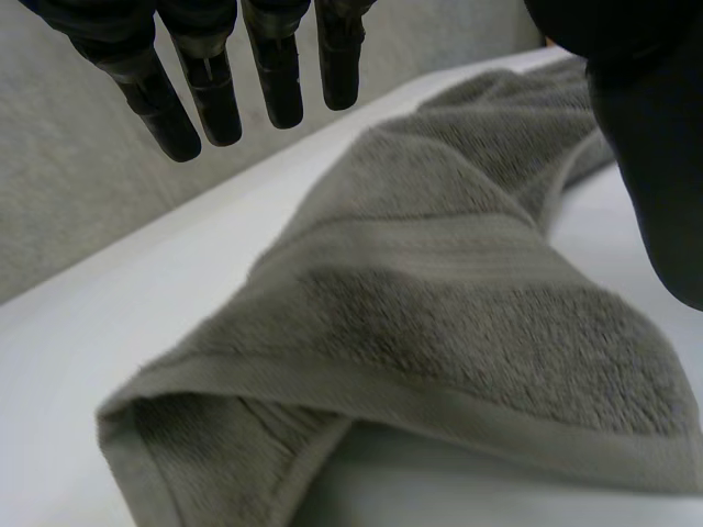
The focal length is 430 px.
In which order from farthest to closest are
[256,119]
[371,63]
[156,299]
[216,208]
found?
[371,63], [256,119], [216,208], [156,299]

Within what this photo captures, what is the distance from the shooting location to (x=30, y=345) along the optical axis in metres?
0.47

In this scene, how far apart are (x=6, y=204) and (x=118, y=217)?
13.8 cm

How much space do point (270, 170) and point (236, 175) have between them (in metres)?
0.08

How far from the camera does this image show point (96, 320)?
18.15 inches

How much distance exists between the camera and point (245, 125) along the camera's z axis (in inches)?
30.51

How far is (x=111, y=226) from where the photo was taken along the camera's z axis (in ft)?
2.18

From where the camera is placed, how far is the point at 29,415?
0.35 metres

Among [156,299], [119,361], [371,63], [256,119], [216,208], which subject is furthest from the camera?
[371,63]

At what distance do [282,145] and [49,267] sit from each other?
1.433ft

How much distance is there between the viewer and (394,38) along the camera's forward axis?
0.96m

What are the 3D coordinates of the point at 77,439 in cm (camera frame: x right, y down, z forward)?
(-19.8, 12.4, 30.7)

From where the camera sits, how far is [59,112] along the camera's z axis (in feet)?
1.97

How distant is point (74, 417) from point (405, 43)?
0.96m

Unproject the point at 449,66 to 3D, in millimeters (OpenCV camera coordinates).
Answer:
(244, -504, 1076)

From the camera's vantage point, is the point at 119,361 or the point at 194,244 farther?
the point at 194,244

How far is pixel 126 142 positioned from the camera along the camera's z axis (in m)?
0.66

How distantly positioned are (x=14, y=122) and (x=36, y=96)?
0.05 metres

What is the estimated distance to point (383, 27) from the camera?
3.056 ft

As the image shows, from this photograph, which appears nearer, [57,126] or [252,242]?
[252,242]

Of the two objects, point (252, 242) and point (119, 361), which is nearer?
point (119, 361)

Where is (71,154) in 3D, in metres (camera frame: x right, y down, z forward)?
(-0.406, -0.163, 0.618)

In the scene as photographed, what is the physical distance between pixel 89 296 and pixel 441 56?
94.0 cm
